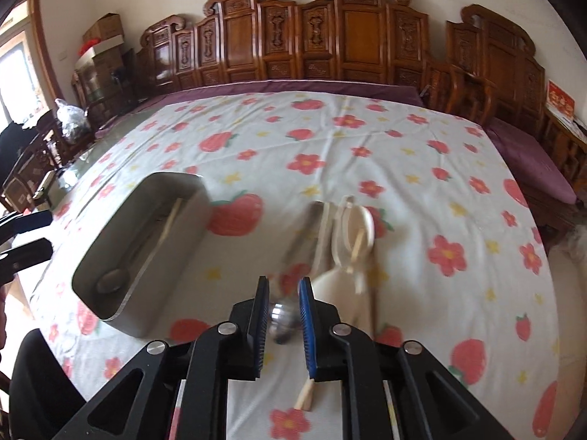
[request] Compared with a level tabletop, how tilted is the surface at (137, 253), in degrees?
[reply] 1 degree
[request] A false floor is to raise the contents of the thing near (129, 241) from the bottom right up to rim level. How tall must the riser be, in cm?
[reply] 5 cm
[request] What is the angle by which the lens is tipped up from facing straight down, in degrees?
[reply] 42 degrees
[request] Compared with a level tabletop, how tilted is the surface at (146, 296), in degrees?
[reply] 88 degrees
